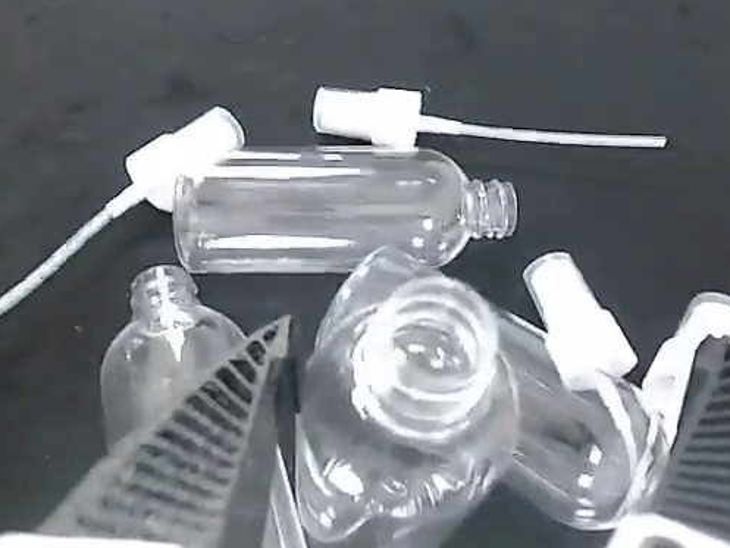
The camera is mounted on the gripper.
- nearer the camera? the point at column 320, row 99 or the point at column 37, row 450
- the point at column 37, row 450
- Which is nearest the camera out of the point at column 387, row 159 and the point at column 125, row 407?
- the point at column 125, row 407
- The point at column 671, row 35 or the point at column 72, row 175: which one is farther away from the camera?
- the point at column 671, row 35
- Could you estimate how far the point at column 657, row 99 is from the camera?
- ~287 millimeters
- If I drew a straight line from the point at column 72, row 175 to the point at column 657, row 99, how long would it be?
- ~241 millimeters
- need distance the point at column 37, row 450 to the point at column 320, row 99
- ~158 millimeters
